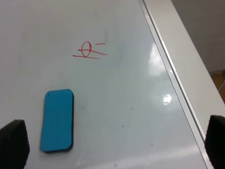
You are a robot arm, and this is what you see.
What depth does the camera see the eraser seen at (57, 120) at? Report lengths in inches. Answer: I'd estimate 14.7 inches.
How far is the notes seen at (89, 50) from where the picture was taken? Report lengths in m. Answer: Depth: 0.487 meters.
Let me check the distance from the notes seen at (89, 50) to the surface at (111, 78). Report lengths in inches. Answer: roughly 3.8 inches
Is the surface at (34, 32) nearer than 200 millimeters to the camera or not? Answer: Nope.
